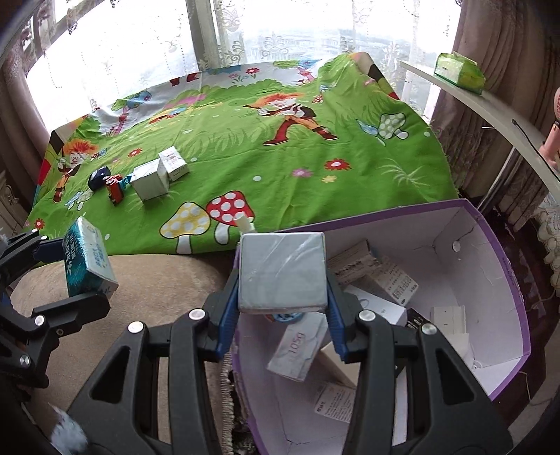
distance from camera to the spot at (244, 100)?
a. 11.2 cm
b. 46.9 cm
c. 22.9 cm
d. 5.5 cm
b

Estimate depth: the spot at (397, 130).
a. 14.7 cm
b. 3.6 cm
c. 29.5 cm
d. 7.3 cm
c

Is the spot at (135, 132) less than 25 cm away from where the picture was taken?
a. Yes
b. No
b

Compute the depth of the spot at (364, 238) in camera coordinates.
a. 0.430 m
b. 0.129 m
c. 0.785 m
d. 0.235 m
d

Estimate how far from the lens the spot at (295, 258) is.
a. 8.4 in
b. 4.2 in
b

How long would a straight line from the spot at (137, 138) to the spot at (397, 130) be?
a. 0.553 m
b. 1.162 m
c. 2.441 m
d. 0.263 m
a

